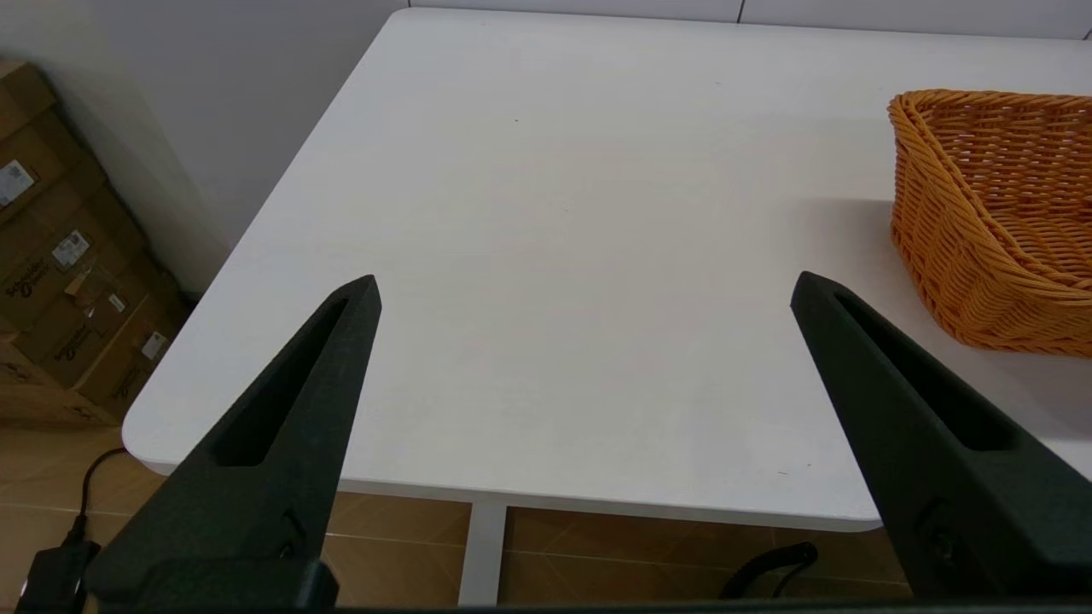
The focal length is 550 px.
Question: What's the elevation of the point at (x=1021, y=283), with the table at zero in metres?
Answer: About 0.083 m

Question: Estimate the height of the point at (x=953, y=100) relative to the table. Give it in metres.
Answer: About 0.088 m

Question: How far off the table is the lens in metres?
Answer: About 0.267 m

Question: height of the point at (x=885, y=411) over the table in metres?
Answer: About 0.191 m

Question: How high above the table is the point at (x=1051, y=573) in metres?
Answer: About 0.204 m

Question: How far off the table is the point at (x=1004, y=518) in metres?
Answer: About 0.204 m

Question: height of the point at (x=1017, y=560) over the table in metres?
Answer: About 0.202 m

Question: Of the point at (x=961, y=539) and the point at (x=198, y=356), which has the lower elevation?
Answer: The point at (x=198, y=356)

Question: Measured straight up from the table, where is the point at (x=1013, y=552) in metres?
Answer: About 0.202 m

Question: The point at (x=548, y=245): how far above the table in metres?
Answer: About 0.000 m

